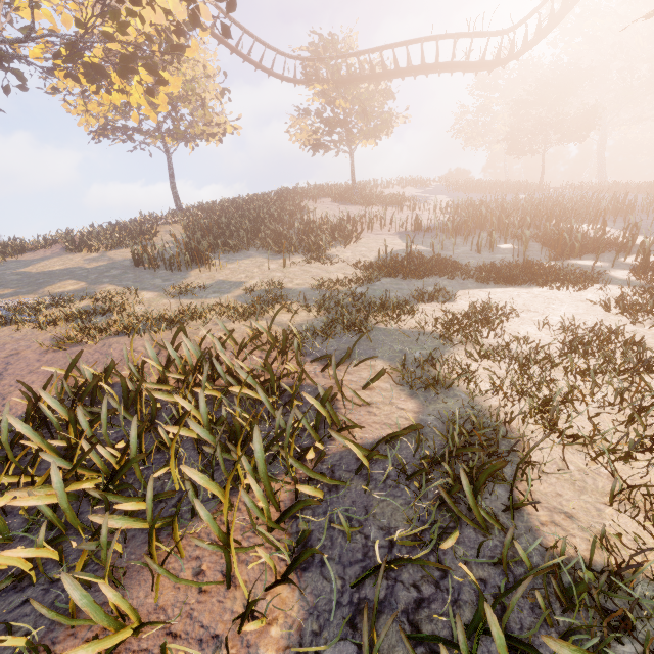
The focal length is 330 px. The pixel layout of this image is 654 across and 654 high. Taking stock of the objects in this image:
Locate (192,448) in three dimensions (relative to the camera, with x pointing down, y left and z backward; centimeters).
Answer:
(151, 167, -407)

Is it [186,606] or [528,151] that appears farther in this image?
[528,151]

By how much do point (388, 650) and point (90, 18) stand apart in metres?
15.6

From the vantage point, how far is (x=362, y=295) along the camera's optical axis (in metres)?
9.41

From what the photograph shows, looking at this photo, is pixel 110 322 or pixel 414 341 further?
pixel 110 322

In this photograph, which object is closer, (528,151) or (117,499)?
(117,499)

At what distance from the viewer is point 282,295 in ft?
32.0

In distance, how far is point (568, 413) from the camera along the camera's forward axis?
4266 millimetres

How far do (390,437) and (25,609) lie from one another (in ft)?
11.3

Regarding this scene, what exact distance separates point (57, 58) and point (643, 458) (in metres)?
18.1

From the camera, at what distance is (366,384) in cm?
513

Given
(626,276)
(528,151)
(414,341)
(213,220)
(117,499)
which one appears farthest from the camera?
(528,151)

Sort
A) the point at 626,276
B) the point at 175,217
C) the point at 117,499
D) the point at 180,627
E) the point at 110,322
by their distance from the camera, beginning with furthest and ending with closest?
the point at 175,217 → the point at 626,276 → the point at 110,322 → the point at 117,499 → the point at 180,627

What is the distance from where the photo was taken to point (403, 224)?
18.5 meters

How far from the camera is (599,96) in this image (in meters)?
41.7

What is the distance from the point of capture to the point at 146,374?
5.77 meters

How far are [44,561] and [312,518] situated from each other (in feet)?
7.50

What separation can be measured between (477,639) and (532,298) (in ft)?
28.5

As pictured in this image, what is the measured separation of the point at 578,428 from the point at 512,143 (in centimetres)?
4468

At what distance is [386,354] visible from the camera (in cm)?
606

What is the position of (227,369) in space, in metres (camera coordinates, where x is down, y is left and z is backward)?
(0.70, 1.63, -5.36)

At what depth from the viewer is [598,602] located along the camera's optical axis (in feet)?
7.23

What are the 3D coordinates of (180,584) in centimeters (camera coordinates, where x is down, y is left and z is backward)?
(190, 109, -242)
